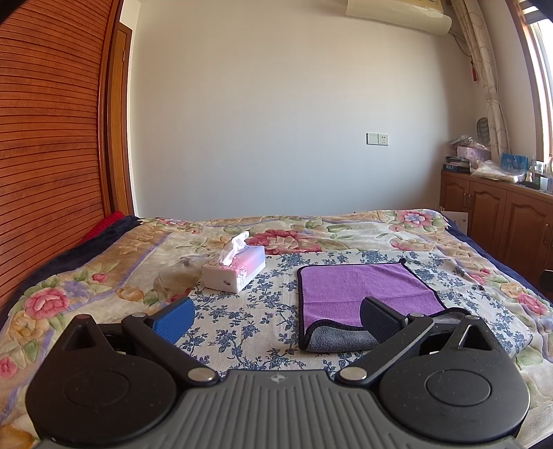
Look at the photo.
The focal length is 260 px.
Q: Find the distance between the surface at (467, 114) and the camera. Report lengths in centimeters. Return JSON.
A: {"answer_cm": 149.0}
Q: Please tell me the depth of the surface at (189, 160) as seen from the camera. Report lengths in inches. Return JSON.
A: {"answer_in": 67.1}
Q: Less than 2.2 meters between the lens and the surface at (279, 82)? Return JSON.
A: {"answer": true}
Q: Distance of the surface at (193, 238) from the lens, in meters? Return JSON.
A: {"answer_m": 0.896}
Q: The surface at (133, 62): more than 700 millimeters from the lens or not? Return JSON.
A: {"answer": true}
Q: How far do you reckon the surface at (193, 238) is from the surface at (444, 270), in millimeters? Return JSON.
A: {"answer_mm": 809}
